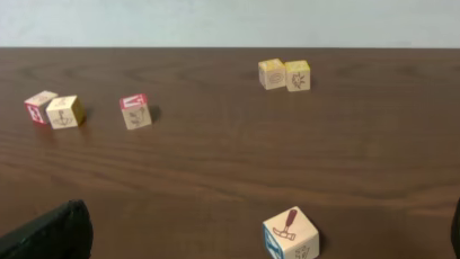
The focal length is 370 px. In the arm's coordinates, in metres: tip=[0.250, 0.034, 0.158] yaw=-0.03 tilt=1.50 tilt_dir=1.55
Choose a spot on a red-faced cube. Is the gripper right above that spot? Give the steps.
Red-faced cube: pixel (37, 103)
Going straight down, the gripper lands: below the image
Error right in the image ~ -0.289 m
Error up in the image ~ 0.314 m
Image right, in the arm's axes = (cos(yaw), sin(yaw)) = (cos(-0.03), sin(-0.03)) = (1.000, -0.030)
Image up, in the arm's axes = (-sin(yaw), cos(yaw)) = (0.030, 1.000)
Move = error right * image right + error up * image up = -0.289 * (1.000, -0.030) + 0.314 * (0.030, 1.000) = (-0.280, 0.323) m
Target = tip + move = (0.250, 0.034) + (-0.280, 0.323) = (-0.030, 0.357) m
Length of the move = sqrt((-0.280)**2 + 0.323**2) = 0.427 m
Lined up (within 0.02 m)? 0.427 >= 0.02, so no
